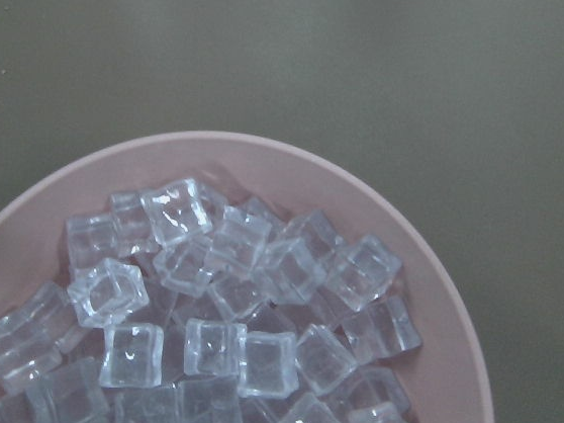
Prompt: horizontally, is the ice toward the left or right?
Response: left

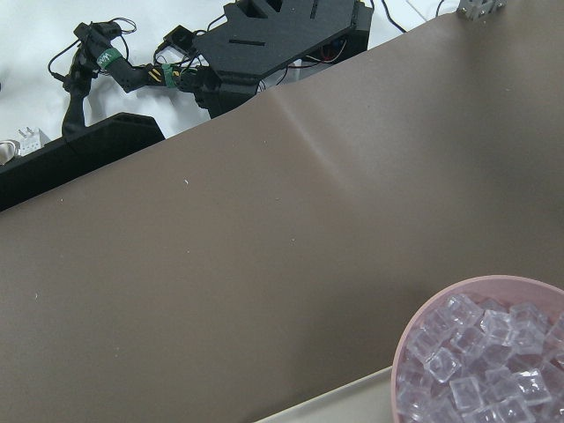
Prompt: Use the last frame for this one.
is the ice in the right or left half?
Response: right

